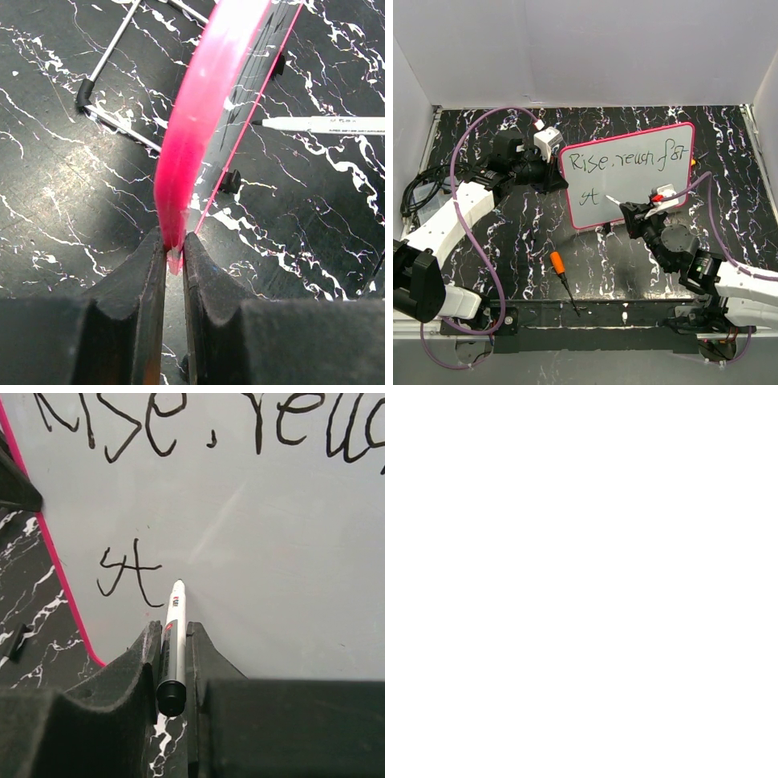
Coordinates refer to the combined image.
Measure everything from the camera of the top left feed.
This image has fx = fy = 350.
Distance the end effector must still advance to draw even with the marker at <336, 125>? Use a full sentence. The forward offset of the marker at <336, 125> from the gripper's fingertips along the tool axis is 82 mm.
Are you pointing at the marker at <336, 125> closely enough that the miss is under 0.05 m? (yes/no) no
